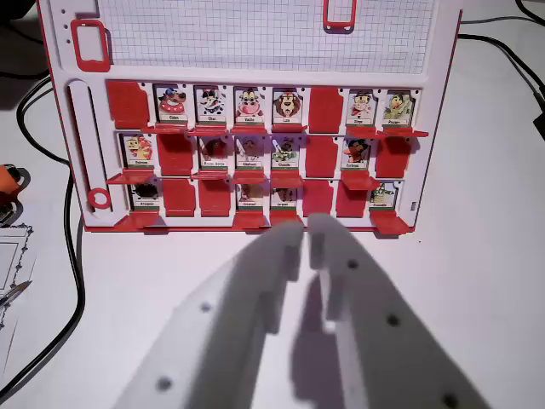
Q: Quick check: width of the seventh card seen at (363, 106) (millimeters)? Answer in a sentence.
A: The real width of the seventh card seen at (363, 106) is roughly 23 mm.
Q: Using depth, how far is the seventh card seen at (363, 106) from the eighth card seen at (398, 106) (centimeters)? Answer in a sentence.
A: The vector from the seventh card seen at (363, 106) to the eighth card seen at (398, 106) has a length of 3.0 cm.
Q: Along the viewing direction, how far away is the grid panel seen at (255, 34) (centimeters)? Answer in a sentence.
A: From where the picture was taken, the grid panel seen at (255, 34) is about 22.2 cm away.
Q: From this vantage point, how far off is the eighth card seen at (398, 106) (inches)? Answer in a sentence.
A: The eighth card seen at (398, 106) lies at roughly 9.8 in from the camera.
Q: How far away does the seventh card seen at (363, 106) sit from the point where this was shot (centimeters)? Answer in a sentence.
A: Relative to the camera, the seventh card seen at (363, 106) sits at a depth of 24.9 cm.
